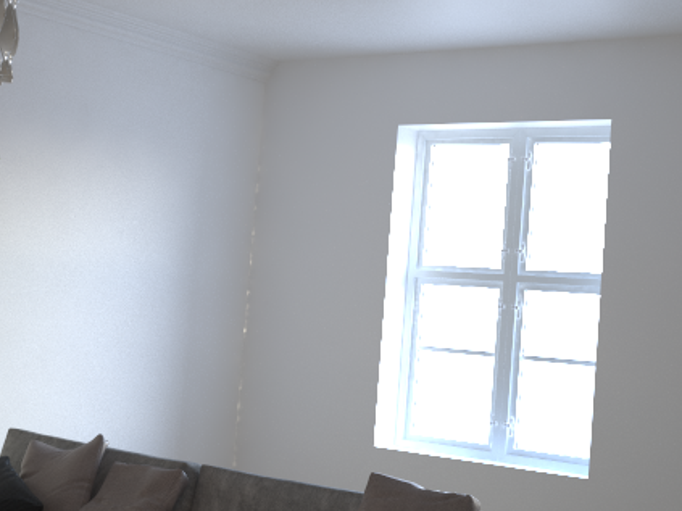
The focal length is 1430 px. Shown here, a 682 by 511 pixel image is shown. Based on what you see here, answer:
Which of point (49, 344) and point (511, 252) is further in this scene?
point (511, 252)

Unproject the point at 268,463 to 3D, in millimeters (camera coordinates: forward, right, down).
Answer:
(8023, -408, 1159)

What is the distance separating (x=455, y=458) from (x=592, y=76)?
2.01 metres

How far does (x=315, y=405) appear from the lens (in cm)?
788

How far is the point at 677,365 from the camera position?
266 inches

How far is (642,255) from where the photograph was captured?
271 inches

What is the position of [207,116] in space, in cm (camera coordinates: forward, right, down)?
(787, -74, -77)

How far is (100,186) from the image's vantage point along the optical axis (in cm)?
720

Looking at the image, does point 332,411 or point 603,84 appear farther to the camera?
point 332,411

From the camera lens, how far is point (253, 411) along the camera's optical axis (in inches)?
320

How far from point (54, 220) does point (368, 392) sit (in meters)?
1.94

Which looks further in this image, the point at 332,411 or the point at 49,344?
the point at 332,411

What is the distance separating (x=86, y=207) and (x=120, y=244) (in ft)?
1.04

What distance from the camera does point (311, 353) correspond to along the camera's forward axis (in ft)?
26.0

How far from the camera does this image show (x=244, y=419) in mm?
8147

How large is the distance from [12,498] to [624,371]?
3.03 meters

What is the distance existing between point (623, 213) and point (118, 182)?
8.19ft

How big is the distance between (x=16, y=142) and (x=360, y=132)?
2.01 m

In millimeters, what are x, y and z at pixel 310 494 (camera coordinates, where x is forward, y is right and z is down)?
(5090, -112, 839)

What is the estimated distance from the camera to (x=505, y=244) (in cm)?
755

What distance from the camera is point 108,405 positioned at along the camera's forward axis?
7.32 meters
